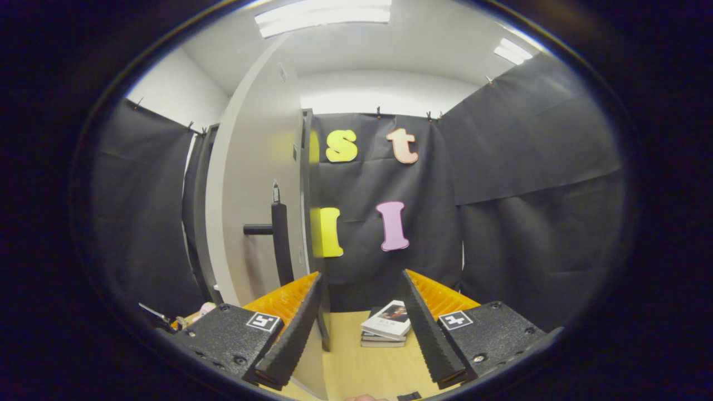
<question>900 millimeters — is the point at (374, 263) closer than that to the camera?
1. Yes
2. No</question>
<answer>2</answer>
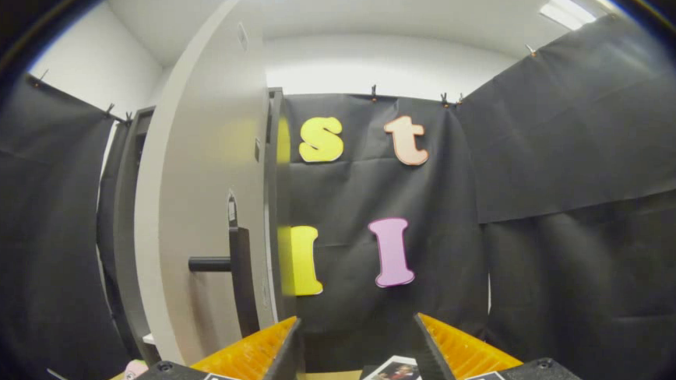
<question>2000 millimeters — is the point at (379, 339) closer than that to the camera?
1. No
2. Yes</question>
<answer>2</answer>
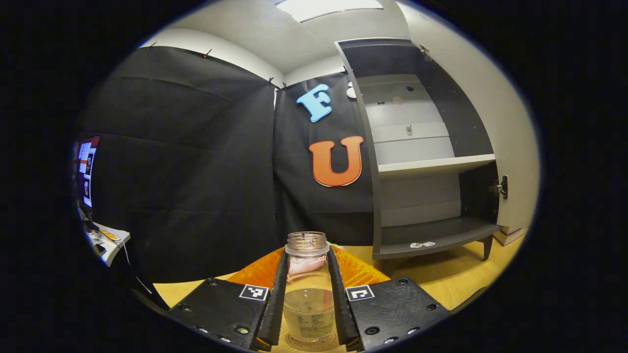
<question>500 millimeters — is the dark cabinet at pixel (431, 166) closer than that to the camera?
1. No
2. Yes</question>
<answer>2</answer>
